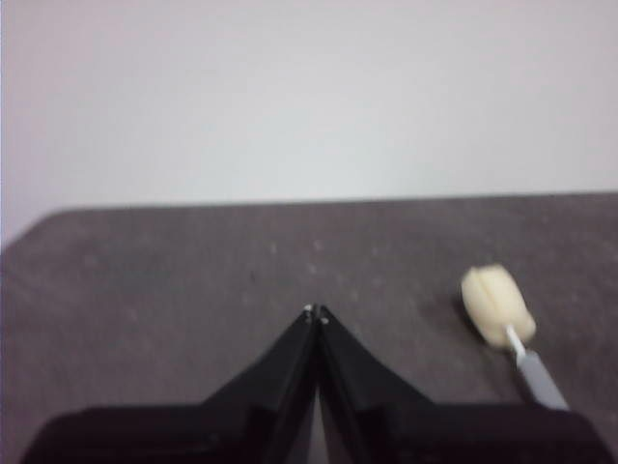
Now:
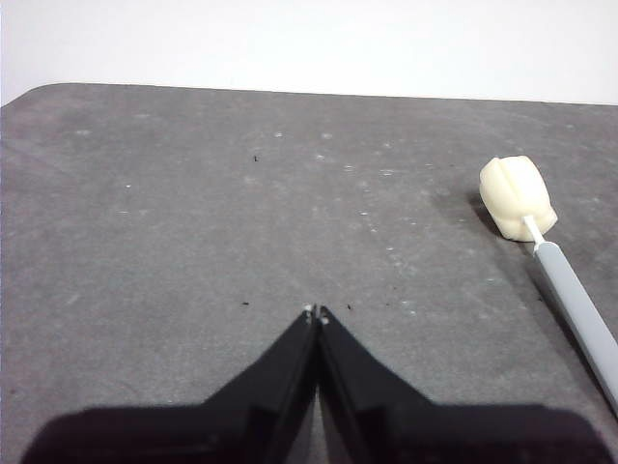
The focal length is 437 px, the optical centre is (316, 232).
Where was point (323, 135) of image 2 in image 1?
[315, 246]
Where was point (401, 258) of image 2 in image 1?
hidden
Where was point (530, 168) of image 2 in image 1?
[505, 278]
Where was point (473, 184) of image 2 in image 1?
[457, 289]
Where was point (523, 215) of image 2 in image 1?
[504, 326]
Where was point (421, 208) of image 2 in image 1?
[410, 319]
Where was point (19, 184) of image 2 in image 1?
[31, 320]
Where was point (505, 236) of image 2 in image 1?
[491, 346]
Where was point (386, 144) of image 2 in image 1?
[374, 251]
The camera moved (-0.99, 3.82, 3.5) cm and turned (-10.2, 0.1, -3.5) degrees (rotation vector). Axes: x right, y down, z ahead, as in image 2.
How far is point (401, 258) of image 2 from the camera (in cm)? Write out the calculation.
In image 1: hidden, so can't triangulate
Depth ≈ 36.4 cm
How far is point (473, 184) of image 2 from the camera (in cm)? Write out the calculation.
In image 1: (457, 289)
Lens distortion: small
With the camera's turn undone = (457, 289) rotated by (10.2, -0.1, 3.5) degrees = (454, 219)
Parallax in y = 219 - 184 = 35 px
Pixels from centre = 219 - 232 = -13 px
Depth = (focal length · move down - pixels from centre · move ahead) / parallax = (437 · 3.82 - (-13) · 3.5) / 35 = (1669.34 - (-45.5)) / 35 = 1714.84 / 35 = 49.0 cm
